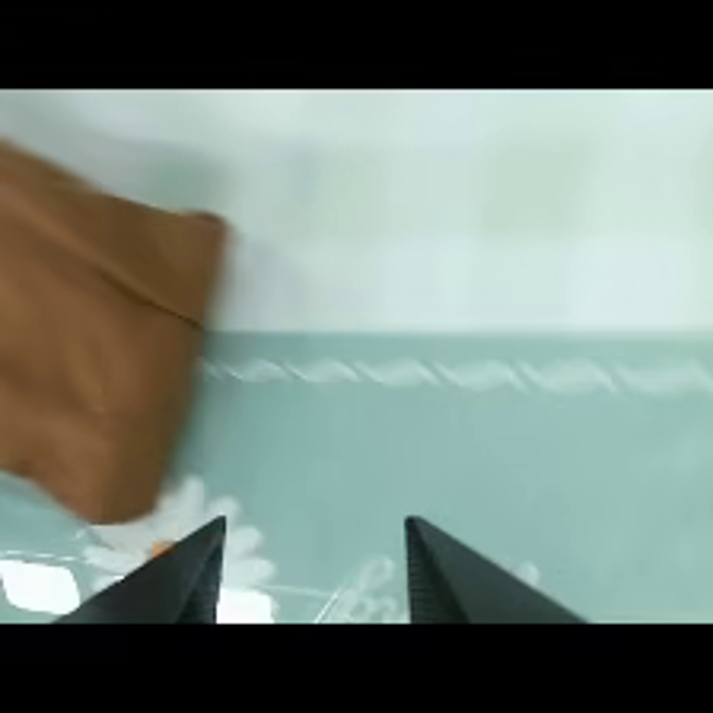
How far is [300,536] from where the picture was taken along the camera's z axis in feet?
1.220

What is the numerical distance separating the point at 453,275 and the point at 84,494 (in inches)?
8.16

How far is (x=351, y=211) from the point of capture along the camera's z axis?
1.049ft

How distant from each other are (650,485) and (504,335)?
0.084 metres

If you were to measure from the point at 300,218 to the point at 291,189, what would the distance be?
13 millimetres

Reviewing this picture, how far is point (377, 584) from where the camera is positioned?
361 millimetres

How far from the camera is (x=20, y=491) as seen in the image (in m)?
0.443

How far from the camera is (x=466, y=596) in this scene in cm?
14.7

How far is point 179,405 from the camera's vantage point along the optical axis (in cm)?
36.9

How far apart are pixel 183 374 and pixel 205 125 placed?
0.116 m

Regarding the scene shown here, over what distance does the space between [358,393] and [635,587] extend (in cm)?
14.5

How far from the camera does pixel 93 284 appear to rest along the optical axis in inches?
12.84

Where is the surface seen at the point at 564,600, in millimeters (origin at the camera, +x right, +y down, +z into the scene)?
(114, 91, 326)

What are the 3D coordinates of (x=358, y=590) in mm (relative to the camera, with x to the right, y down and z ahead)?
(24, 98, 366)

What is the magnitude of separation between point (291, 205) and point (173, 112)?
72 mm

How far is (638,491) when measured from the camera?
0.984 ft

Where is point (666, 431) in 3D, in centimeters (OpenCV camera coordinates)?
(14.2, 1.4, 29.0)

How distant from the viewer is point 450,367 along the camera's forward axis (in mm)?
320
